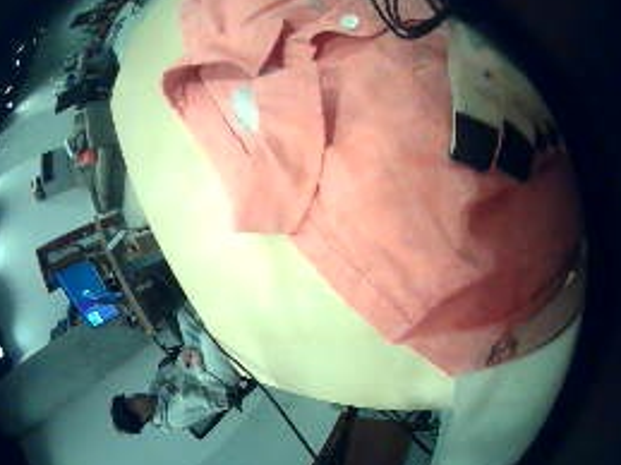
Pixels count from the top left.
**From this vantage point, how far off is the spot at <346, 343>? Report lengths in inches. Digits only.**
5.8

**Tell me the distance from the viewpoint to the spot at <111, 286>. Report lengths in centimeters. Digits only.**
92.6

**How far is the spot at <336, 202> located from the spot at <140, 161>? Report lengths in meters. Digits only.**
0.328

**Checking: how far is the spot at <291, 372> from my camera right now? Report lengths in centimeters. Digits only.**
20.3

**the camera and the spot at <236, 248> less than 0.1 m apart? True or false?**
False.

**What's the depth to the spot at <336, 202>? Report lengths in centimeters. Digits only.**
11.1

